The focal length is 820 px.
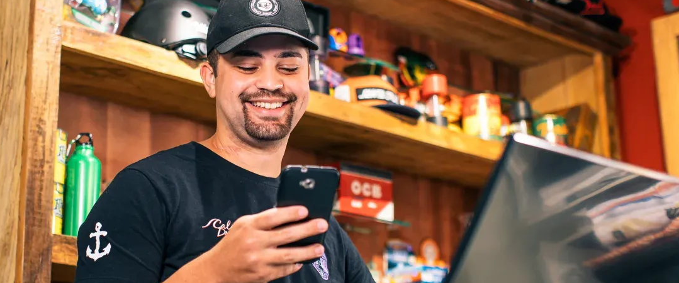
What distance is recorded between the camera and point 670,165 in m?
2.55

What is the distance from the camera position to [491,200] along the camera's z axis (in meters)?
0.60

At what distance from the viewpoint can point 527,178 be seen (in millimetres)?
606

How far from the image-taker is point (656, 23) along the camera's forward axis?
2.64 metres

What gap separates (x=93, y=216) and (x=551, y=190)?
720 millimetres

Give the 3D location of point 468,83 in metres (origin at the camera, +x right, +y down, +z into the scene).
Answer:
(0.46, -0.21, 2.96)

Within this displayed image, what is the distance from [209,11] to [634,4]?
1749mm

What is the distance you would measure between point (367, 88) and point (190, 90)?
0.53 m

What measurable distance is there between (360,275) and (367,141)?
3.01ft

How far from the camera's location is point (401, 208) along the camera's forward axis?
8.70ft

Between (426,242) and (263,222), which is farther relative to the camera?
(426,242)

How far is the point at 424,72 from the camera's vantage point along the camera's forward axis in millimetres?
2704

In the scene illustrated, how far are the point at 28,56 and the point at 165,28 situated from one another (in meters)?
0.32

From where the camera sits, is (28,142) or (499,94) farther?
(499,94)

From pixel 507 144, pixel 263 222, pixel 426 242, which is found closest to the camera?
pixel 507 144

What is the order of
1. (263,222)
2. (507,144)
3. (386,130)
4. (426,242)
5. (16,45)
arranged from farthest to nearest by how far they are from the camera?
(426,242) → (386,130) → (16,45) → (263,222) → (507,144)

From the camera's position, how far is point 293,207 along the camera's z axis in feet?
2.51

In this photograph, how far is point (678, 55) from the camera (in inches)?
102

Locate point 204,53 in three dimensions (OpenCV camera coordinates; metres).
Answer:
(-0.31, -0.20, 1.86)

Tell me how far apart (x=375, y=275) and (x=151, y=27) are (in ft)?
3.35

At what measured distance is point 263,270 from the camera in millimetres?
841

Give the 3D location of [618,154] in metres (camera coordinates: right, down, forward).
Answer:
(0.99, 0.05, 2.90)
